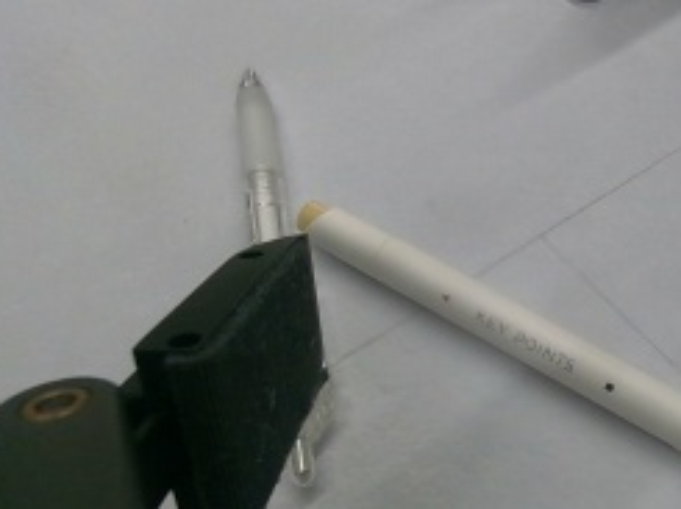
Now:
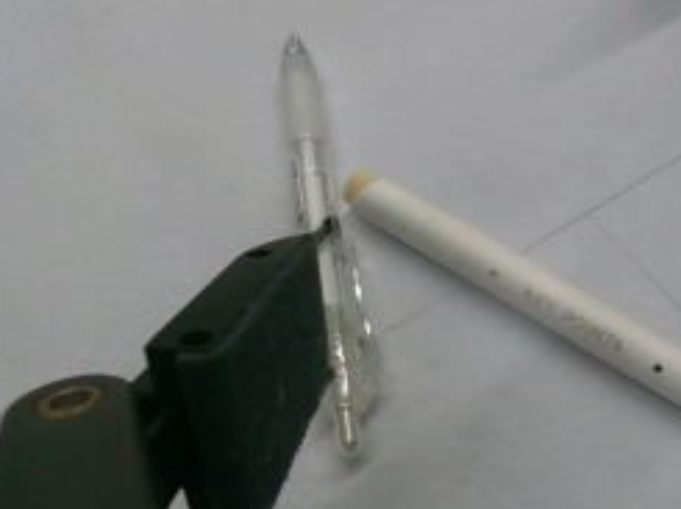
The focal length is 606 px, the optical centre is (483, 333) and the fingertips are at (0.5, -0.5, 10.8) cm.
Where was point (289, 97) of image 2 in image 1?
[245, 130]
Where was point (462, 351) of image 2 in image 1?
[417, 376]
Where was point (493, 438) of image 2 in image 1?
[448, 462]
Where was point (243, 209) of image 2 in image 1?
[198, 242]
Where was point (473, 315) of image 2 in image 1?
[427, 340]
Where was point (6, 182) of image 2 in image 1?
out of view
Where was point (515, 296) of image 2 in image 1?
[468, 319]
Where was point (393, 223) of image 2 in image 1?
[347, 251]
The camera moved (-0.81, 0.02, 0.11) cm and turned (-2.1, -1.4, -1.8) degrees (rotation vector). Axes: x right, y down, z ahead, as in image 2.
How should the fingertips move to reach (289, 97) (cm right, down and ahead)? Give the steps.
In image 1: (245, 130)
Lens distortion: small
Without the rotation = (245, 130) rotated by (2.1, 1.4, 1.8) degrees = (266, 100)
Shift in x = 266 - 289 = -23 px
Pixels from centre = 266 - 483 = -217 px
Depth = (focal length * move right - pixels from centre * move ahead) / shift = (606 * (-0.81) - (-217) * 0.11) / (-23) = (-490.86 - (-23.87)) / (-23) = -466.99 / (-23) = 20.3 cm
Right of the camera = (x - centre x) * depth / focal length = (289 - 483) * 20.3 / 606 = -6.5 cm
Down from the camera = (y - centre y) * depth / focal length = (97 - 333) * 20.3 / 606 = -7.9 cm
Offset = (right, down, depth) - fingertips = (-6.5, -7.9, 20.3) - (0.5, -0.5, 10.8) = (-7.0, -7.4, 9.5) cm
If I closed now, would that point be between the fingertips? no
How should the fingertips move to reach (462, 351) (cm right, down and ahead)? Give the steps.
In image 1: (417, 376)
Lens distortion: small
Without the rotation = (417, 376) rotated by (2.1, 1.4, 1.8) degrees = (431, 352)
Shift in x = 431 - 462 = -31 px
Pixels from centre = 431 - 483 = -52 px
Depth = (focal length * move right - pixels from centre * move ahead) / shift = (606 * (-0.81) - (-52) * 0.11) / (-31) = (-490.86 - (-5.72)) / (-31) = -485.14 / (-31) = 15.6 cm
Right of the camera = (x - centre x) * depth / focal length = (462 - 483) * 15.6 / 606 = -0.5 cm
Down from the camera = (y - centre y) * depth / focal length = (351 - 333) * 15.6 / 606 = 0.5 cm
Offset = (right, down, depth) - fingertips = (-0.5, 0.5, 15.6) - (0.5, -0.5, 10.8) = (-1.0, 1.0, 4.8) cm
If I closed now, would that point be between the fingertips? no
